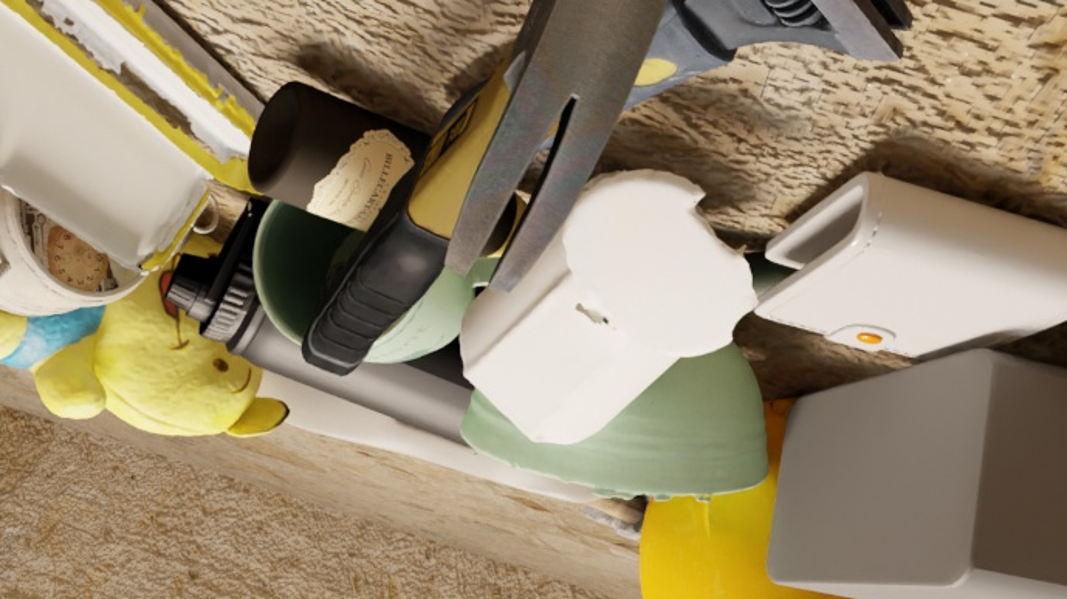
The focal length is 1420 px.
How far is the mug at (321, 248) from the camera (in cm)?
66.3
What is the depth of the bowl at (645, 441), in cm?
68.6
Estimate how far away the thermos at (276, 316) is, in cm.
76.6
